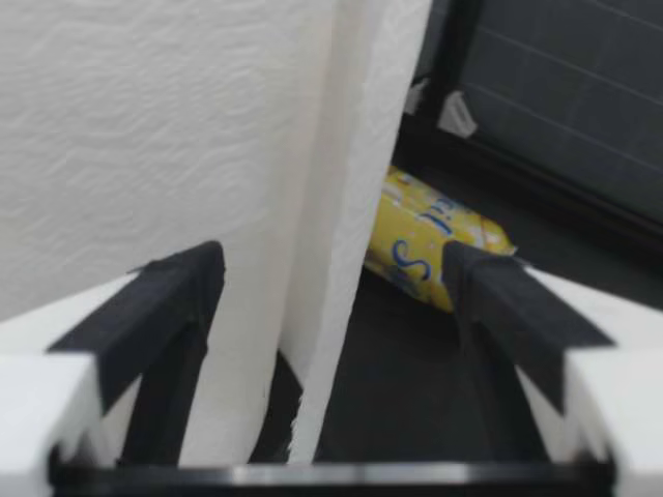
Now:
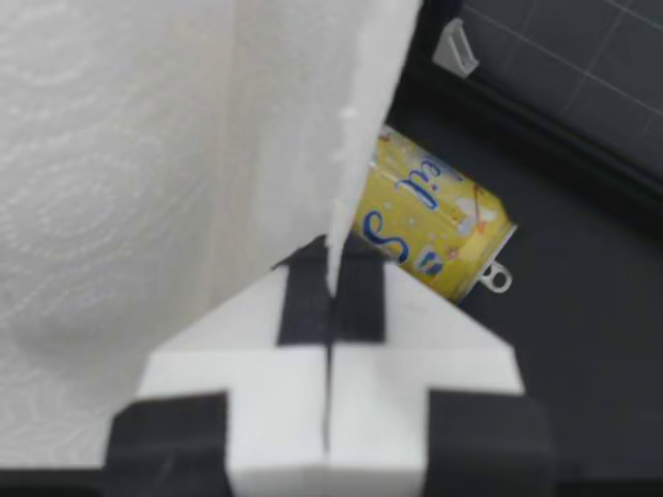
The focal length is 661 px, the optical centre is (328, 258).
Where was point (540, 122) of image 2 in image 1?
[532, 171]
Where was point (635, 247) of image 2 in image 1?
[622, 269]
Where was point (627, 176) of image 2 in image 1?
[610, 211]
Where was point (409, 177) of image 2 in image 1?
[427, 211]
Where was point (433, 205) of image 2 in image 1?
[448, 232]
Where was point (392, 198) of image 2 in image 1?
[414, 228]
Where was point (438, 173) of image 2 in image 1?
[451, 207]
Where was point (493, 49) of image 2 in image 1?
[488, 114]
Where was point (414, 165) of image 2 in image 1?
[431, 202]
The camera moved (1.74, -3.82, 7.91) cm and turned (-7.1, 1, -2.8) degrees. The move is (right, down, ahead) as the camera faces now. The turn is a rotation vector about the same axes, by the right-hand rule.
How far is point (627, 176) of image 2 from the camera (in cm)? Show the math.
In image 1: (610, 211)
Lens distortion: small
Without the rotation = (610, 211) rotated by (7.1, -1, 2.8) degrees = (605, 142)
Shift in y = 142 - 176 = -34 px
Pixels from centre = 142 - 258 = -116 px
Depth = (focal length * move down - pixels from centre * move ahead) / shift = (661 * (-3.82) - (-116) * 7.91) / (-34) = (-2525.02 - (-917.56)) / (-34) = -1607.46 / (-34) = 47.3 cm
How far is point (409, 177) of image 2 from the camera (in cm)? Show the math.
In image 1: (427, 211)
Lens distortion: small
Without the rotation = (427, 211) rotated by (7.1, -1, 2.8) degrees = (421, 132)
Shift in y = 132 - 177 = -45 px
Pixels from centre = 132 - 258 = -126 px
Depth = (focal length * move down - pixels from centre * move ahead) / shift = (661 * (-3.82) - (-126) * 7.91) / (-45) = (-2525.02 - (-996.66)) / (-45) = -1528.36 / (-45) = 34.0 cm
